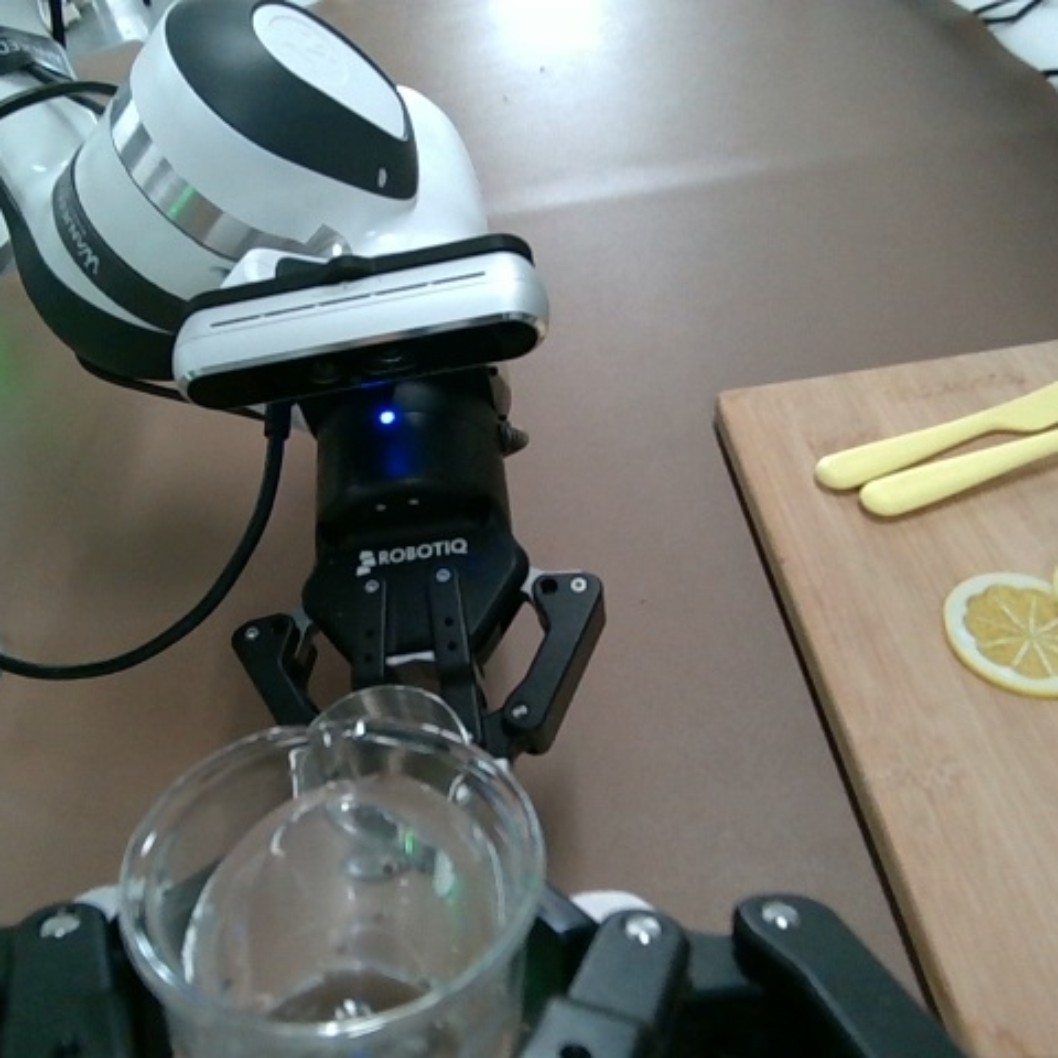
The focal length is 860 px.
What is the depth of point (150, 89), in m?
0.278
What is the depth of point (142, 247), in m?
0.310
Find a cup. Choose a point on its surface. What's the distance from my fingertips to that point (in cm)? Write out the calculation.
Where the fingertips would meet: pixel (381, 843), depth ≈ 16.4 cm
Cup: pixel (331, 887), depth ≈ 12.7 cm
Forward = object depth − fingertip depth = 12.7 − 16.4 = -3.7 cm
Right of the fingertips ≈ -0.5 cm
Down from the fingertips ≈ -0.7 cm
Straight-line distance = √(forward² + right² + down²) = √((-3.7)² + (-0.5)² + (-0.7)²) = 3.8 cm
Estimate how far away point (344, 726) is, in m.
0.145
